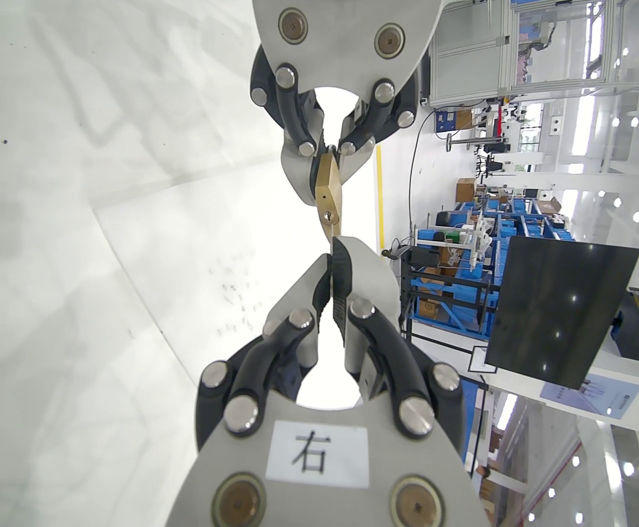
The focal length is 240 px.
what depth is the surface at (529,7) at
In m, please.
2.157m
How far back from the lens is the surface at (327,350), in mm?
437mm
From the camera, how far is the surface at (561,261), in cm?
179.6cm
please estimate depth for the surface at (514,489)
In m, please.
5.804m
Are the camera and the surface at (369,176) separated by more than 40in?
no
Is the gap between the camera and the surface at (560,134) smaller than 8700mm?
yes
